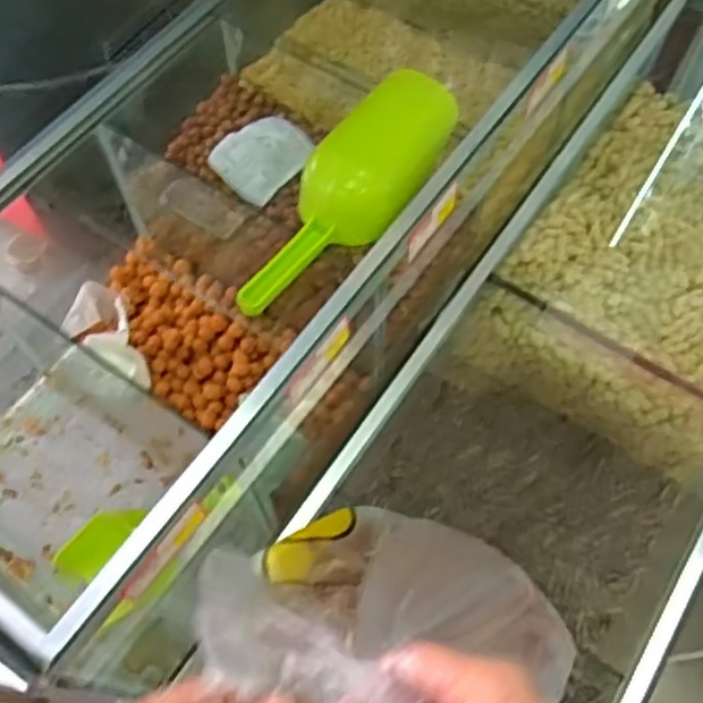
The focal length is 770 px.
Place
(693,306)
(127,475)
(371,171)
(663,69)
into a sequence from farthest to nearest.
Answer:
(663,69) → (693,306) → (127,475) → (371,171)

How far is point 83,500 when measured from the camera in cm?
72.8

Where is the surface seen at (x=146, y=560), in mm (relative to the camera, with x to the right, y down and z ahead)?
(-124, 127, 473)

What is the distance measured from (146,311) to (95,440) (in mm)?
135

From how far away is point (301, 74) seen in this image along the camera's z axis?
76.3cm

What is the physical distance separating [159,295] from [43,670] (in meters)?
0.407

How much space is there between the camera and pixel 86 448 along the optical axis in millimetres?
752

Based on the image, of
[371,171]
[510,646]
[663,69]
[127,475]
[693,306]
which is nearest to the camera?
[510,646]

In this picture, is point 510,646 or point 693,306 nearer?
point 510,646

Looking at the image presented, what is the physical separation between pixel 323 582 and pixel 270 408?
116mm

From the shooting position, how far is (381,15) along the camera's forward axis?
794 mm

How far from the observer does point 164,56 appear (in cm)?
67.3

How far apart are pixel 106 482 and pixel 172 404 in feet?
0.344

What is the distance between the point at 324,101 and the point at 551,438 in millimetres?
431

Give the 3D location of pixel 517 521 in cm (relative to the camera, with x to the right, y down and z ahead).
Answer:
(17.0, 17.3, 79.4)

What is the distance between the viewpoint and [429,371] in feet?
2.807

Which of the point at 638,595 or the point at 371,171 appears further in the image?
the point at 638,595

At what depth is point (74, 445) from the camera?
2.475 feet

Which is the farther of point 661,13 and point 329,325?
point 661,13

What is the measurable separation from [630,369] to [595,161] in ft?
0.976

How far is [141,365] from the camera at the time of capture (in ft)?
2.277

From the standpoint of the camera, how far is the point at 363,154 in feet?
1.876

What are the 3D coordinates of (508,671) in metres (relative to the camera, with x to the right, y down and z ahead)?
(0.061, 0.125, 0.303)
